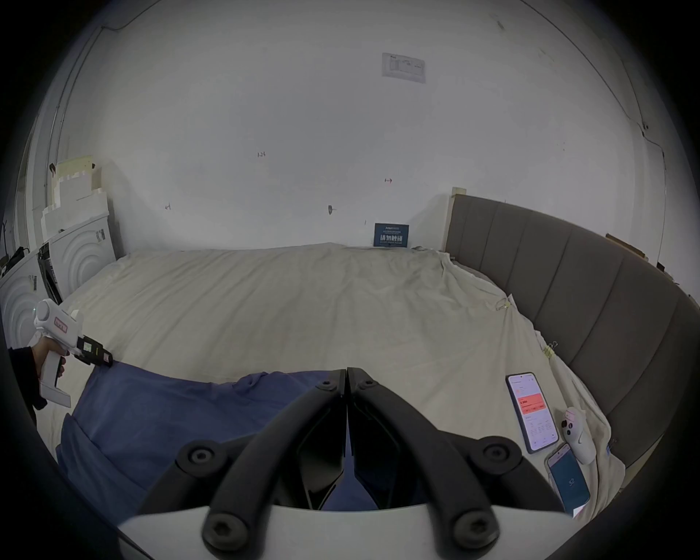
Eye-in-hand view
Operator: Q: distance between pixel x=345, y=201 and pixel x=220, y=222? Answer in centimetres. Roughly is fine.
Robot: 66 cm.
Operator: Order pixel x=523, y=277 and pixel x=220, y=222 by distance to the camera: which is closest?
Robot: Pixel x=523, y=277.
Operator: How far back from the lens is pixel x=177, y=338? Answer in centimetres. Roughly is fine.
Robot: 35 cm.
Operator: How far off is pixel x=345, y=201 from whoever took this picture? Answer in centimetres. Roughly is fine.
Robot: 94 cm.
